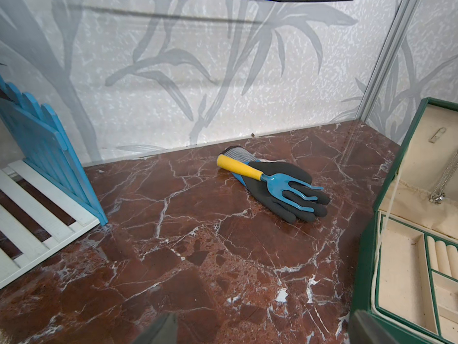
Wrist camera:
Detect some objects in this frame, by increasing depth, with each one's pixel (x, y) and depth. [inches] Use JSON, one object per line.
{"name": "black gardening glove", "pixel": [258, 189], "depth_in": 16.6}
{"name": "blue garden hand fork", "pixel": [277, 183], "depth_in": 16.7}

